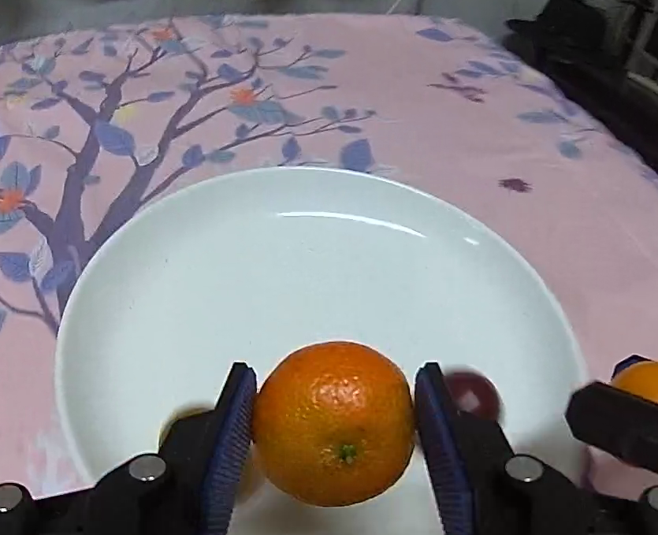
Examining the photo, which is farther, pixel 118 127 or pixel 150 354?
pixel 118 127

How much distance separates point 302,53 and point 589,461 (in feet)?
1.64

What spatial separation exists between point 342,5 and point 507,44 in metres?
0.54

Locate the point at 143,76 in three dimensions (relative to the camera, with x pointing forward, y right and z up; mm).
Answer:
(430, -185, 188)

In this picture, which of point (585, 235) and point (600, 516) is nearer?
point (600, 516)

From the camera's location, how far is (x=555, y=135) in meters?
0.47

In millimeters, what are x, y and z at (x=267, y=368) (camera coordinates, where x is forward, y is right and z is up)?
(236, -30, -50)

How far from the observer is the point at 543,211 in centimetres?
37.4

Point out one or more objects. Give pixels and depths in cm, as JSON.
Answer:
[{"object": "white round plate", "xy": [310, 252], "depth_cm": 29.0}, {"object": "round orange tangerine", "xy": [335, 423], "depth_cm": 11.8}]

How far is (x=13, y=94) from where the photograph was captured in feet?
1.27

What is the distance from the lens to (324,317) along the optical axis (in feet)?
0.86

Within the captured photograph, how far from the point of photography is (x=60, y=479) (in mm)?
178

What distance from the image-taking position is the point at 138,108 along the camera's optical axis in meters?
0.39

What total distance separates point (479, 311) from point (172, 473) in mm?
229

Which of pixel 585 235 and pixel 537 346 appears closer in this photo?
pixel 537 346

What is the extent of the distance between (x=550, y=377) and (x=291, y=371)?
167mm

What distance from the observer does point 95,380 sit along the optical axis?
19.7 centimetres

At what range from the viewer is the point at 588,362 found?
0.888ft
